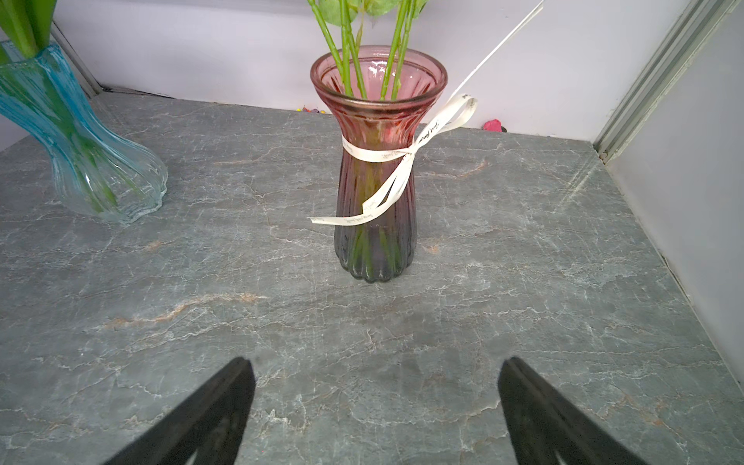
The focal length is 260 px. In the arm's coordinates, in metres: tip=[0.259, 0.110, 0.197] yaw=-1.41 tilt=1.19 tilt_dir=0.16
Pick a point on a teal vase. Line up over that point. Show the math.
Teal vase: pixel (79, 141)
Spot straight below the gripper: (372, 433)
Error right in the picture ≈ -0.350 m
Error up in the picture ≈ 0.245 m
Picture right, in the arm's axes = (cos(yaw), sin(yaw)) = (cos(-1.41), sin(-1.41)) = (0.160, -0.987)
Picture up, in the arm's axes = (-sin(yaw), cos(yaw)) = (0.987, 0.160)
Move = error right × picture right + error up × picture up = -0.350 × (0.160, -0.987) + 0.245 × (0.987, 0.160) = (0.186, 0.385) m
Target = tip + move = (0.259, 0.110) + (0.186, 0.385) = (0.445, 0.495) m
Length of the move = √(0.186² + 0.385²) = 0.428 m
Already lined up (within 0.02 m)? 0.428 ≥ 0.02, so no
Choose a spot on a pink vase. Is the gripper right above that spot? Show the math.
Pink vase: pixel (375, 181)
Spot straight below the gripper: (372, 433)
Error right in the picture ≈ 0.001 m
Error up in the picture ≈ 0.148 m
Picture right, in the arm's axes = (cos(yaw), sin(yaw)) = (cos(-1.41), sin(-1.41)) = (0.160, -0.987)
Picture up, in the arm's axes = (-sin(yaw), cos(yaw)) = (0.987, 0.160)
Move = error right × picture right + error up × picture up = 0.001 × (0.160, -0.987) + 0.148 × (0.987, 0.160) = (0.146, 0.023) m
Target = tip + move = (0.259, 0.110) + (0.146, 0.023) = (0.405, 0.133) m
Length of the move = √(0.146² + 0.023²) = 0.148 m
Lined up (within 0.02 m)? 0.148 ≥ 0.02, so no
